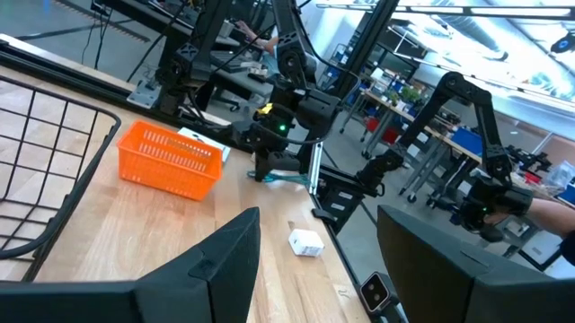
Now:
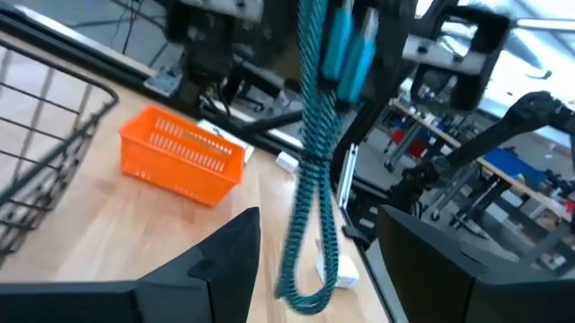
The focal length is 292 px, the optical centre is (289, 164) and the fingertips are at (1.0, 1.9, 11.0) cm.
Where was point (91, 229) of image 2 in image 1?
[104, 224]
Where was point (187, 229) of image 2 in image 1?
[180, 220]
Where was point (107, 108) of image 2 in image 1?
[116, 130]
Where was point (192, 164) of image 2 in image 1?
[179, 167]
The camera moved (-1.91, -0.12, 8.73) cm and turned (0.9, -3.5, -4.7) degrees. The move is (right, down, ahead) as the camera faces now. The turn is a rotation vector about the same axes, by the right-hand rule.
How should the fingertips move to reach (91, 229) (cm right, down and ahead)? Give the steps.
Same point in image 1: (104, 224)
Lens distortion: small
With the camera's turn undone = (104, 224) rotated by (-0.9, 3.5, 4.7) degrees = (123, 212)
Parallax in x = 123 - 91 = 32 px
Pixels from centre = 123 - 289 = -166 px
Depth = (focal length · move right - pixels from centre · move ahead) / parallax = (292 · (-1.91) - (-166) · 8.73) / 32 = (-557.72 - (-1449.18)) / 32 = 891.46 / 32 = 27.9 cm
Right of the camera ≈ -19.2 cm
Down from the camera ≈ 6.3 cm
From the fingertips = (right, down, depth) - fingertips = (-19.2, 6.3, 27.9) - (1.0, 1.9, 11.0) = (-20.2, 4.4, 16.9) cm
Between the fingers? no
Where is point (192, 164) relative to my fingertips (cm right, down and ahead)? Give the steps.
Same point in image 1: (179, 167)
Lens distortion: small
With the camera's turn undone = (179, 167) rotated by (-0.9, 3.5, 4.7) degrees = (199, 163)
Parallax in x = 199 - 192 = 7 px, too small to triangulate
Estimated depth ≈ 34.6 cm
Right of the camera = (x - centre x) · depth / focal length = (192 - 289) · 34.6 / 292 = -11.5 cm
Down from the camera = (y - centre y) · depth / focal length = (164 - 164) · 34.6 / 292 = 0.0 cm
From the fingertips = (right, down, depth) - fingertips = (-11.5, 0.0, 34.6) - (1.0, 1.9, 11.0) = (-12.5, -1.9, 23.6) cm
Between the fingers? no
